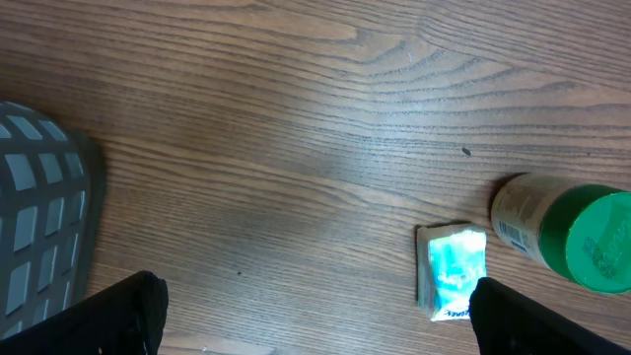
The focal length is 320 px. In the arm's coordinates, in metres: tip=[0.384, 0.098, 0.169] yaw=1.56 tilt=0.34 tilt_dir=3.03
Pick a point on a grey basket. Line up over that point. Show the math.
Grey basket: at (44, 172)
Spot straight below the gripper: (308, 193)
Error right in the picture ≈ -0.148 m
Error up in the picture ≈ 0.025 m
Picture right, in the arm's axes = (cos(yaw), sin(yaw)) = (cos(1.56), sin(1.56)) = (0.011, 1.000)
Picture up, in the arm's axes = (-sin(yaw), cos(yaw)) = (-1.000, 0.011)
Move = error right × picture right + error up × picture up = -0.148 × (0.011, 1.000) + 0.025 × (-1.000, 0.011) = (-0.027, -0.148) m
New position = tip + move = (0.384, 0.098) + (-0.027, -0.148) = (0.357, -0.050) m
Length of the move = √((-0.027)² + (-0.148)²) = 0.150 m
Lined up already (within 0.02 m)? 0.150 ≥ 0.02, so no
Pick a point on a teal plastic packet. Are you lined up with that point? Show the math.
Teal plastic packet: at (450, 245)
Spot straight below the gripper: (308, 193)
Error right in the picture ≈ 0.110 m
Error up in the picture ≈ -0.036 m
Picture right, in the arm's axes = (cos(yaw), sin(yaw)) = (cos(1.56), sin(1.56)) = (0.011, 1.000)
Picture up, in the arm's axes = (-sin(yaw), cos(yaw)) = (-1.000, 0.011)
Move = error right × picture right + error up × picture up = 0.110 × (0.011, 1.000) + (-0.036) × (-1.000, 0.011) = (0.037, 0.110) m
New position = tip + move = (0.384, 0.098) + (0.037, 0.110) = (0.421, 0.208) m
Length of the move = √(0.037² + 0.110²) = 0.116 m
Lined up (within 0.02 m)? 0.116 ≥ 0.02, so no
